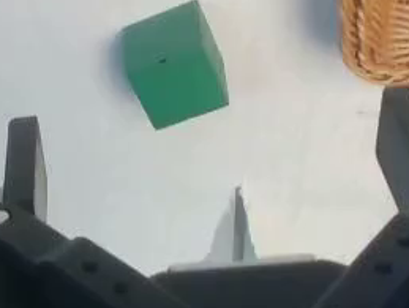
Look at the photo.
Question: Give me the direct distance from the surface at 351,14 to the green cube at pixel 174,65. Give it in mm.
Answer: About 103 mm

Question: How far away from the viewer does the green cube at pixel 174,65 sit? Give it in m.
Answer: About 0.578 m

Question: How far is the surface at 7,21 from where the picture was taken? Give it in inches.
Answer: About 23.9 in

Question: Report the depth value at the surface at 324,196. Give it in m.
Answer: About 0.722 m

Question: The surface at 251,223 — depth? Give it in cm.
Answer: About 73.6 cm

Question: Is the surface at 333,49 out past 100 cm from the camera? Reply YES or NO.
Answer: NO

